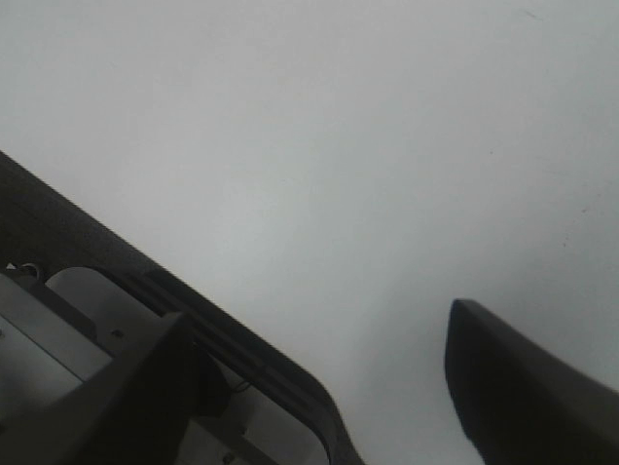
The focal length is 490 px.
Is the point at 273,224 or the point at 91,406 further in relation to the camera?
the point at 273,224

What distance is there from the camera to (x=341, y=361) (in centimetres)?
28.4

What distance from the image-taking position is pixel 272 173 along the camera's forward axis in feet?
0.992

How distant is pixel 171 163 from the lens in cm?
31.1

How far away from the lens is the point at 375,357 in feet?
0.922

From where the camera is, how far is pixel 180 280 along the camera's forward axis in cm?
31.7

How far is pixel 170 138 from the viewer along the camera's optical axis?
31.2cm

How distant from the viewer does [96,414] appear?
0.078 meters

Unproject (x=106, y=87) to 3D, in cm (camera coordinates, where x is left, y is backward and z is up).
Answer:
(13.5, -32.3, 9.7)

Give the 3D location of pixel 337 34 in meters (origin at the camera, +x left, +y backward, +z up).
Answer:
(-0.017, -0.302, 0.124)

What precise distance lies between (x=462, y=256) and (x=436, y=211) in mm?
30

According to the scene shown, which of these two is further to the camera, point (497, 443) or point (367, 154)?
point (367, 154)

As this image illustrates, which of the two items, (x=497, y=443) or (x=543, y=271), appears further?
(x=543, y=271)

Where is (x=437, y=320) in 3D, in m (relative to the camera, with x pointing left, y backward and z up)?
(-0.073, -0.279, -0.050)

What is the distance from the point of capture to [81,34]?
33.0cm

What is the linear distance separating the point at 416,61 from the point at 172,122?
15.8 centimetres

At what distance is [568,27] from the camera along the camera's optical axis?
28.6 cm

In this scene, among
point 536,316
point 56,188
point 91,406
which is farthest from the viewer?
point 56,188

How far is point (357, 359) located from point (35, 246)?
3.802 ft

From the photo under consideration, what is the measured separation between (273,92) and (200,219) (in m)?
0.093

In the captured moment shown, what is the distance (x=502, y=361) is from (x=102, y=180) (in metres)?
0.285

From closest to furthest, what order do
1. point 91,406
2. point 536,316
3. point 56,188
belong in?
point 91,406 → point 536,316 → point 56,188

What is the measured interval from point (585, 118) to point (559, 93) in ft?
0.068
